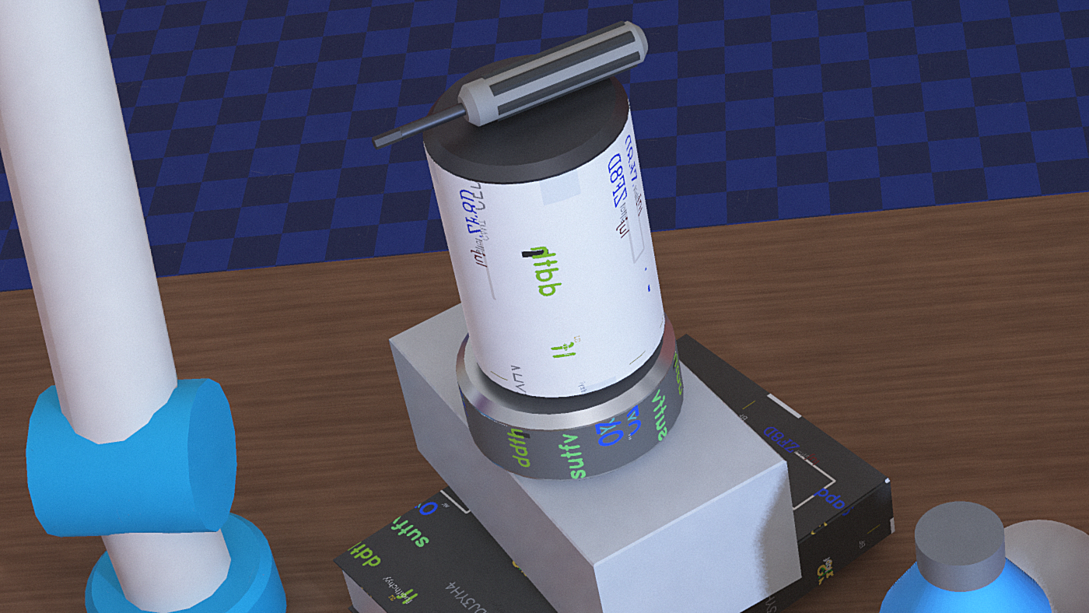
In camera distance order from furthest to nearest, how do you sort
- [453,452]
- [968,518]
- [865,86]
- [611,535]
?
1. [865,86]
2. [453,452]
3. [611,535]
4. [968,518]

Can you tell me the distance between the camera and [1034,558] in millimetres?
906

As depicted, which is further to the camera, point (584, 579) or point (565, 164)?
point (584, 579)

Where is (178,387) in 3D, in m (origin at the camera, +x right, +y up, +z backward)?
(-0.145, -0.032, -0.955)

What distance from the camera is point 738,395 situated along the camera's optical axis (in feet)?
3.383

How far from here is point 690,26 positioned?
8.418 ft

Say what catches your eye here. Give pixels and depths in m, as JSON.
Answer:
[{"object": "screwdriver", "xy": [537, 79], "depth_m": 0.841}]

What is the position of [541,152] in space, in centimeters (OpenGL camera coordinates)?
(-0.1, 5.3, -83.0)

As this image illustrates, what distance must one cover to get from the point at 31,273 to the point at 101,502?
9.5cm

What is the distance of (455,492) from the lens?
3.316ft

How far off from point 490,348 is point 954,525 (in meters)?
0.184

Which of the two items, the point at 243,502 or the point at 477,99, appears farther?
the point at 243,502

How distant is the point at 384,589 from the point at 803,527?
0.171 metres

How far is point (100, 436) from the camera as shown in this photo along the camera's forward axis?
3.085 ft

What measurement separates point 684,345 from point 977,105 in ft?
4.557

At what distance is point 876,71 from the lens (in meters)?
2.453

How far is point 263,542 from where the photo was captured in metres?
1.020

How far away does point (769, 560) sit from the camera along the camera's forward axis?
0.930m
